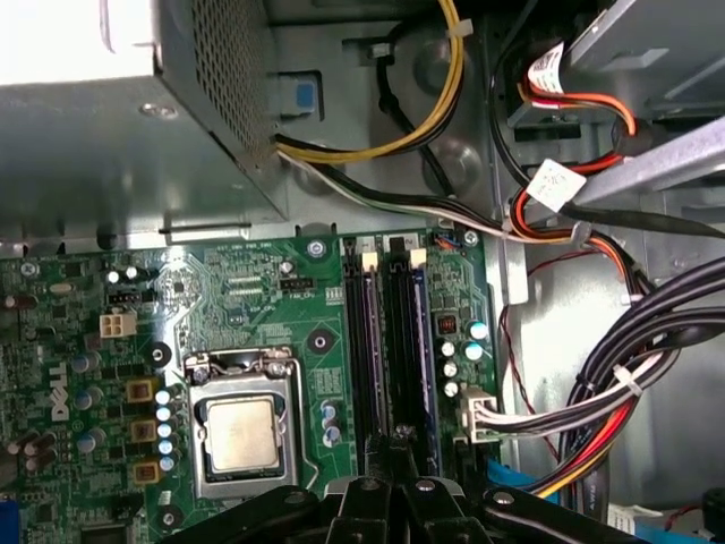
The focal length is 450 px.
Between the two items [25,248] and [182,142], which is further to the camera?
[25,248]

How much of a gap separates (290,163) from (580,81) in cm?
13.1

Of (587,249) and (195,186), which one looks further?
(587,249)

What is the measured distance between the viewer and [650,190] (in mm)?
124

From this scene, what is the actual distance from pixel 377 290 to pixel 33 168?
0.438ft

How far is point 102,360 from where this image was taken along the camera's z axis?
0.206m

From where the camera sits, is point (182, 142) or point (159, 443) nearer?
point (182, 142)

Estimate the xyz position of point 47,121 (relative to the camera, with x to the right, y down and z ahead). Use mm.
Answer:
(-59, -29, 83)

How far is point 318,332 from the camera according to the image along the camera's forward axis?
0.689ft

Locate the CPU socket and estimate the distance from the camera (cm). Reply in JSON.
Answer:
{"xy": [240, 433], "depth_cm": 20.1}

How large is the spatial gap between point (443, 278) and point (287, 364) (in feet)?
0.273

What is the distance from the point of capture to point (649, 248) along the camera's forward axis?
179mm

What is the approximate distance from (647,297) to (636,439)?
0.112m

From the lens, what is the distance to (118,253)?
20.8cm

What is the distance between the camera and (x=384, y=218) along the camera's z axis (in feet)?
0.723

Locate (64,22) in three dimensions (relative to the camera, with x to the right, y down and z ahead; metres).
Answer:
(-0.046, -0.040, 0.069)

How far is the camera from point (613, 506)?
17.2cm

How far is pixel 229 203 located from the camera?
169mm
